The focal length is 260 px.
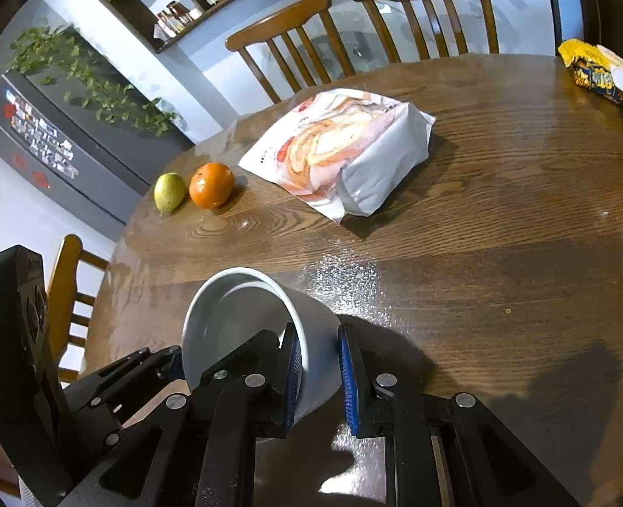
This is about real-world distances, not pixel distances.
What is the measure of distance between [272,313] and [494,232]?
0.17 m

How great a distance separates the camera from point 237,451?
4.8 cm

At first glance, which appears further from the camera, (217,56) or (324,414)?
(217,56)

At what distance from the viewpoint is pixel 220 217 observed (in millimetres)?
320

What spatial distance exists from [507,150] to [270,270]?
25.0cm

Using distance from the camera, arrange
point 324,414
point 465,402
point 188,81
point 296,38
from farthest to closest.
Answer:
point 188,81, point 296,38, point 324,414, point 465,402

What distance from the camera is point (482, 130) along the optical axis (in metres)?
0.20

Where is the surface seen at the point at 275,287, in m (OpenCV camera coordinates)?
(-0.015, 0.014, 0.110)

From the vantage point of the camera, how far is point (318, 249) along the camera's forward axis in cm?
22.2

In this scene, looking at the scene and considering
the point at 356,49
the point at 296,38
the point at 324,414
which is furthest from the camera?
the point at 356,49

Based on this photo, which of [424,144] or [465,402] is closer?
[465,402]

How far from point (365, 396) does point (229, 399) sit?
0.136ft

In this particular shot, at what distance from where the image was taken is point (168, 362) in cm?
12.8

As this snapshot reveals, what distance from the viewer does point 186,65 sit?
94.8 cm

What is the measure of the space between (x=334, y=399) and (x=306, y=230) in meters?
0.15

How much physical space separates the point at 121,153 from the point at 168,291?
42.99 inches

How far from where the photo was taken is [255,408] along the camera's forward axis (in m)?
0.07

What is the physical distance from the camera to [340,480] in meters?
0.13

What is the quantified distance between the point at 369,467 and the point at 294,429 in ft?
0.20

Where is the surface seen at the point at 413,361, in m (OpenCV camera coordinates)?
(0.064, 0.068, 0.147)

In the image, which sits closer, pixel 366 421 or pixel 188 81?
pixel 366 421

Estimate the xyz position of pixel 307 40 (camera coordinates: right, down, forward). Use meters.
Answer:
(-0.020, -0.803, 0.747)

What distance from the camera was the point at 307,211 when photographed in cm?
25.0
